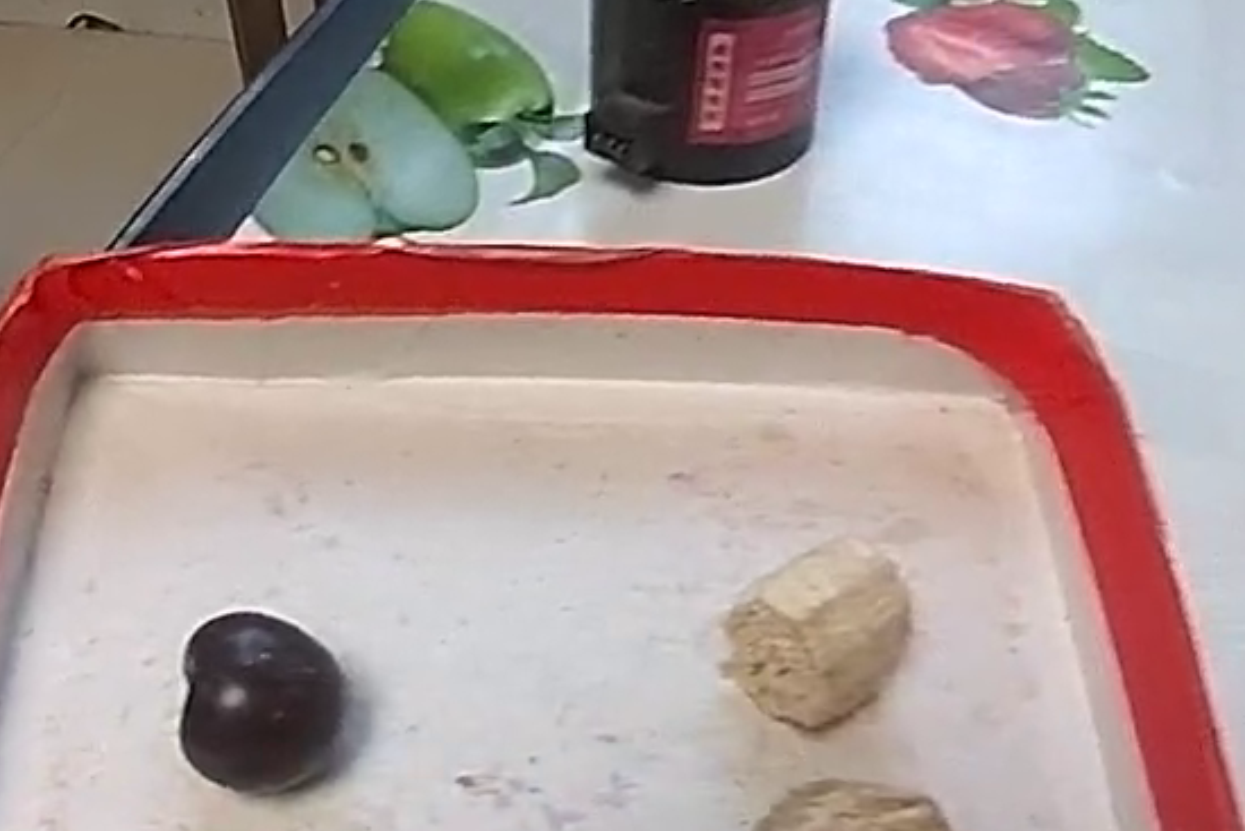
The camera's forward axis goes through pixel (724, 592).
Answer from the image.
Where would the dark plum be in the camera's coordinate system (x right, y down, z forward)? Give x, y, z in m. [-0.060, 0.020, 0.201]
